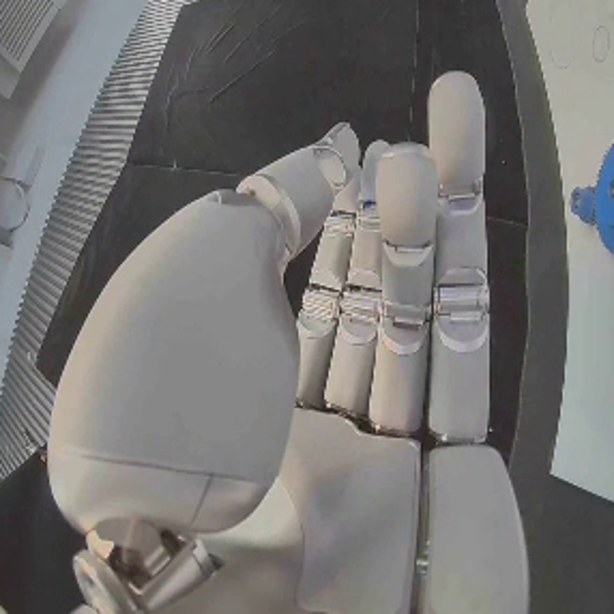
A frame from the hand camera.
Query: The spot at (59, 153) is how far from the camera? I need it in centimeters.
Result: 103.0
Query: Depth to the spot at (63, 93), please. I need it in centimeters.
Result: 107.7
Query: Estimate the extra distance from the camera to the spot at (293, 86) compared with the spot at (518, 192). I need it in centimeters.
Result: 15.3
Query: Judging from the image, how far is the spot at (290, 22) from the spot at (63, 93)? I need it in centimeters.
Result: 136.6
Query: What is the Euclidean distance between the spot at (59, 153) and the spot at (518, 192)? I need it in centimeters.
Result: 190.9
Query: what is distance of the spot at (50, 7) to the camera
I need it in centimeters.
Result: 92.1
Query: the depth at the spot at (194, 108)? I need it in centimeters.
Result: 89.7
